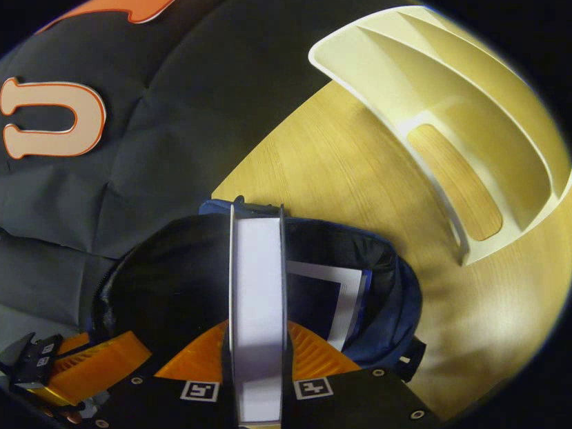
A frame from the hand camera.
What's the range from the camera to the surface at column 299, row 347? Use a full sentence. From the lens, the surface at column 299, row 347 is about 9.8 centimeters away.
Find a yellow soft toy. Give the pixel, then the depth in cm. I don't see the yellow soft toy anywhere in the frame.
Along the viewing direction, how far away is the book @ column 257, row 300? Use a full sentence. The book @ column 257, row 300 is at a depth of 11.3 centimeters.
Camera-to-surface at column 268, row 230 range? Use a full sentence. The camera is separated from the surface at column 268, row 230 by 13.2 centimeters.
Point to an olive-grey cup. I don't see any olive-grey cup in this image.
